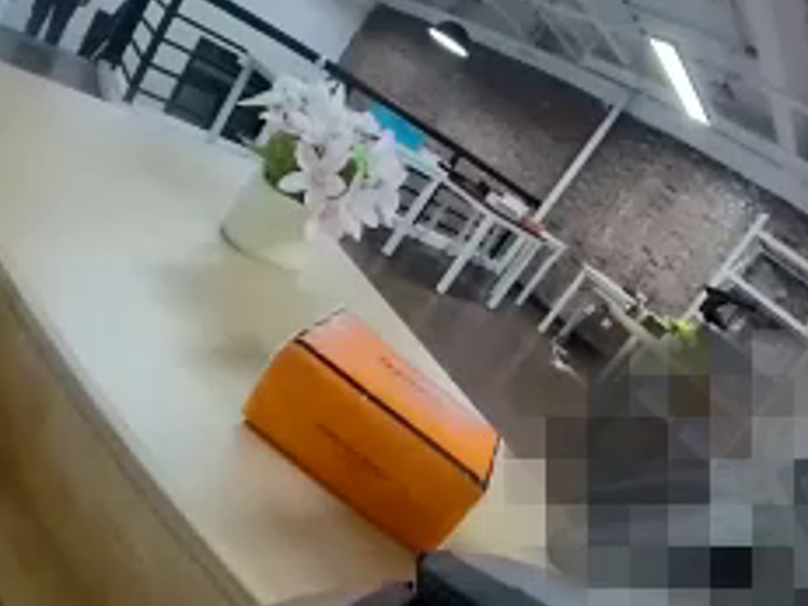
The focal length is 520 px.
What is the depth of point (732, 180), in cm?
413.3
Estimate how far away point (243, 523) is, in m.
0.266
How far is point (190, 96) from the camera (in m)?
3.440
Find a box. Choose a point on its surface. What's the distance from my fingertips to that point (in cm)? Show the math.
Where the fingertips would meet: at (451, 546), depth ~ 11.0 cm
Box: at (376, 436), depth ~ 31.7 cm
Forward = object depth - fingertip depth = 31.7 - 11.0 = 20.7 cm
Right of the fingertips ~ -3.2 cm
Down from the fingertips ~ 2.8 cm
Total distance = sqrt(forward**2 + right**2 + down**2) = sqrt(20.7**2 + (-3.2)**2 + 2.8**2) = 21.1 cm
